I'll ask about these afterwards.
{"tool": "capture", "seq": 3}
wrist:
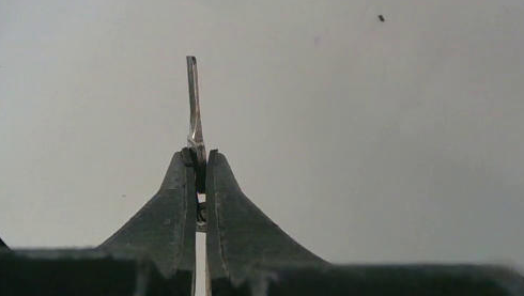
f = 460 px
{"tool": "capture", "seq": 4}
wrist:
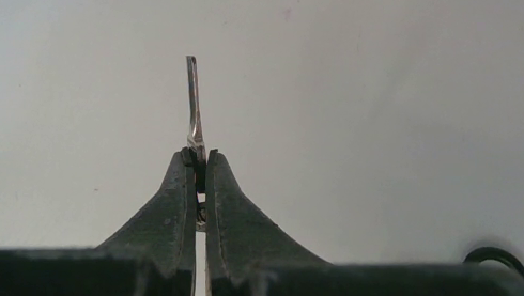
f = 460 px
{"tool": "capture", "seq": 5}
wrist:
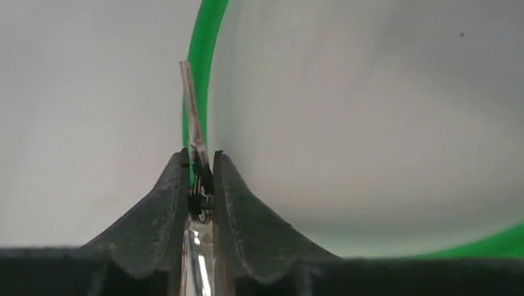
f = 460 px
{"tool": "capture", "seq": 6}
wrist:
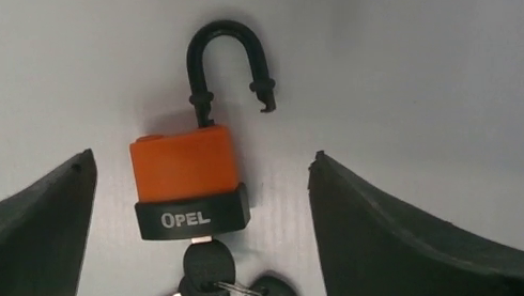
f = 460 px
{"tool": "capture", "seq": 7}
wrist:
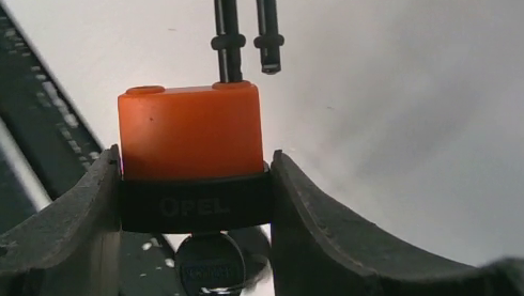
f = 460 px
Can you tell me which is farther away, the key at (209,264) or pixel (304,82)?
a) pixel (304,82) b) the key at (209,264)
a) pixel (304,82)
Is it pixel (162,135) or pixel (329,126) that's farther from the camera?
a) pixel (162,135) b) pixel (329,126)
b) pixel (329,126)
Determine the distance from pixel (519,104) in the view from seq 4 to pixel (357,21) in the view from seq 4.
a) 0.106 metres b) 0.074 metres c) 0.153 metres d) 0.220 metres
a) 0.106 metres
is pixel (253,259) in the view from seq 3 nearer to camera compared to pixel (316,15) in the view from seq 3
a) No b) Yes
b) Yes
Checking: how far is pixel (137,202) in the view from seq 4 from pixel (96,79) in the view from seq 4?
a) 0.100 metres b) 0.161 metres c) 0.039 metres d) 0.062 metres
a) 0.100 metres
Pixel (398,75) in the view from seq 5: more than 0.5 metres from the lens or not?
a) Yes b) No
b) No
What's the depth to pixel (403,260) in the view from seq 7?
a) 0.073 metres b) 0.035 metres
a) 0.073 metres
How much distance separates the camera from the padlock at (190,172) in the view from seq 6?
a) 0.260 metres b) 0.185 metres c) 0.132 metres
b) 0.185 metres
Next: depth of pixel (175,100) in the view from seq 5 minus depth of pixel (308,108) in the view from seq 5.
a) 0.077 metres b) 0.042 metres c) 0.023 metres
b) 0.042 metres
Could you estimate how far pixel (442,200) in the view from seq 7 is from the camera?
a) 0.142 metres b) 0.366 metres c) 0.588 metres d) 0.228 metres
d) 0.228 metres
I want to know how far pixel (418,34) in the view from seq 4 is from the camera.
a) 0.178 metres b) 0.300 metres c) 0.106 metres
b) 0.300 metres
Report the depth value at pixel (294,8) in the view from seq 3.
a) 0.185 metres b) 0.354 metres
b) 0.354 metres
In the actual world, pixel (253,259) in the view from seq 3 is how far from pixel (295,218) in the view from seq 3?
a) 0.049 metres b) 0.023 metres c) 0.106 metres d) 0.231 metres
d) 0.231 metres
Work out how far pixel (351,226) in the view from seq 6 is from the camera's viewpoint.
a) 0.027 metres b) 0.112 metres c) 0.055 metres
b) 0.112 metres
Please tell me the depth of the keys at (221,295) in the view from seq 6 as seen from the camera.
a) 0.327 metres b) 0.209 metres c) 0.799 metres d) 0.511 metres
b) 0.209 metres
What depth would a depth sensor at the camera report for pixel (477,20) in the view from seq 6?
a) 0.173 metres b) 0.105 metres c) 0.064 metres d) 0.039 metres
a) 0.173 metres
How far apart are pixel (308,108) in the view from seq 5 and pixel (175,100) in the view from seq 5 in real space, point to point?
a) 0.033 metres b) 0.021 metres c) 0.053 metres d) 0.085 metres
d) 0.085 metres
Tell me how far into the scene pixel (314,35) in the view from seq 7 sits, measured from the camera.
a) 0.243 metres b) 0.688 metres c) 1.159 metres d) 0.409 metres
a) 0.243 metres
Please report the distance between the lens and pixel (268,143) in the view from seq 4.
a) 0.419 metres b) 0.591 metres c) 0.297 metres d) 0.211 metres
c) 0.297 metres
